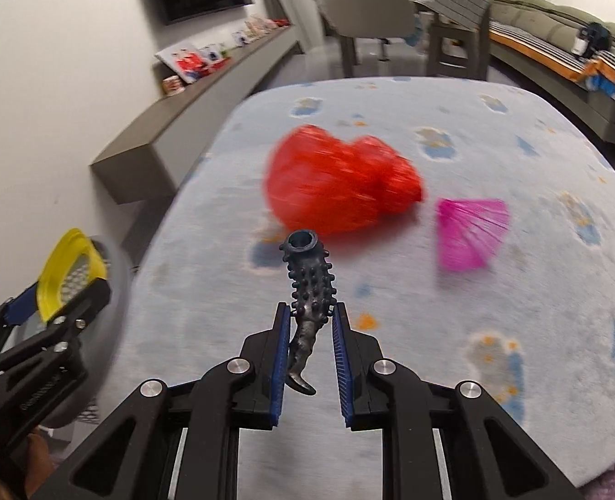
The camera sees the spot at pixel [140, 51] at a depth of 86.1cm.
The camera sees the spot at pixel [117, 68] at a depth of 76.4cm.
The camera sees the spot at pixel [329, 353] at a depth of 18.9cm.
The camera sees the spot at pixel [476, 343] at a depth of 16.9cm.
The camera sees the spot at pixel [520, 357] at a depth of 15.1cm.
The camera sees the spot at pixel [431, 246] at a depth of 22.9cm.
